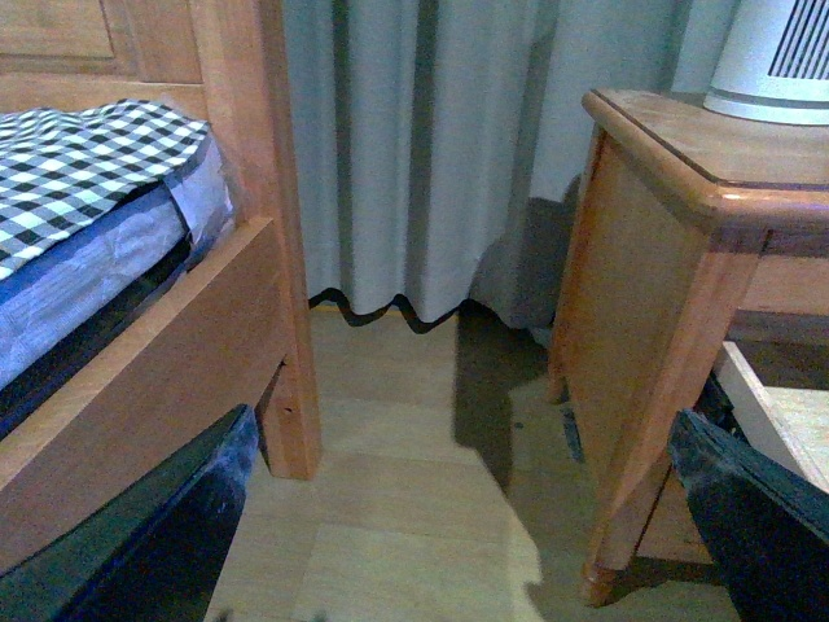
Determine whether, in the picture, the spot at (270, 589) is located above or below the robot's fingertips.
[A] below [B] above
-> [A] below
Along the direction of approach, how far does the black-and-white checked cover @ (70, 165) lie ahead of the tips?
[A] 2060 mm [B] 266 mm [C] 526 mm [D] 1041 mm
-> [B] 266 mm
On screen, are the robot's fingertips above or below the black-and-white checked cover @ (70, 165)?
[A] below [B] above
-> [A] below
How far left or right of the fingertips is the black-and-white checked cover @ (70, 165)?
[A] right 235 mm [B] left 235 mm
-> [B] left 235 mm
